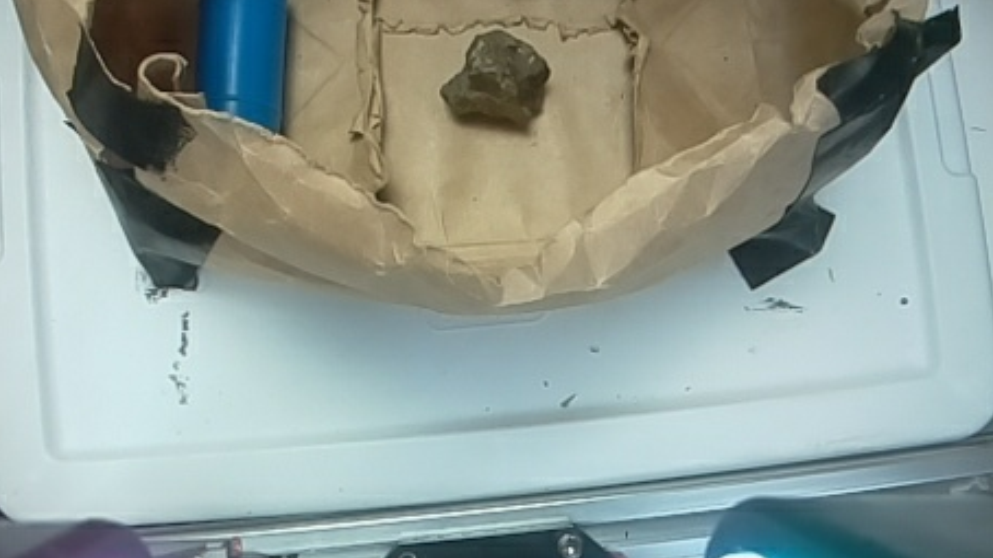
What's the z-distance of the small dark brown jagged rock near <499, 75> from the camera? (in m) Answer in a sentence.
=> The distance between the lens and the small dark brown jagged rock near <499, 75> is 0.268 m.
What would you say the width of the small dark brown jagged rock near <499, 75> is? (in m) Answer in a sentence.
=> The physical width of the small dark brown jagged rock near <499, 75> comes out to 0.036 m.
